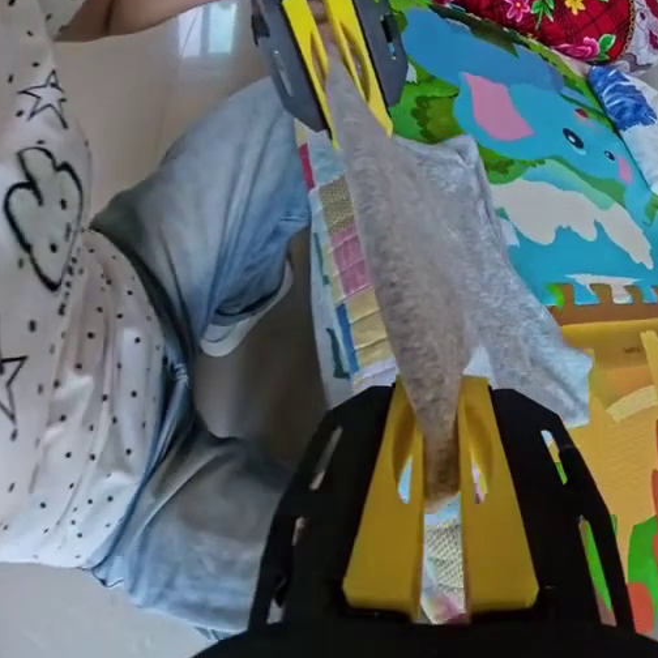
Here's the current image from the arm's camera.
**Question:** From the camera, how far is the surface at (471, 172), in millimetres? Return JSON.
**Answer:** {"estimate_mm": 389}

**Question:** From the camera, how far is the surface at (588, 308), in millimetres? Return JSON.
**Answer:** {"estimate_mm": 359}

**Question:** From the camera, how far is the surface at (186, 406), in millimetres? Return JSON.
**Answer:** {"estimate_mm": 479}

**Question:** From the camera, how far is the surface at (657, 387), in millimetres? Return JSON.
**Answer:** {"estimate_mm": 333}

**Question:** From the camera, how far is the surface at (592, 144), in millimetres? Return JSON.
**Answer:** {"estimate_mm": 527}

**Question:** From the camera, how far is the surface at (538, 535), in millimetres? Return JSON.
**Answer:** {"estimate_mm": 55}

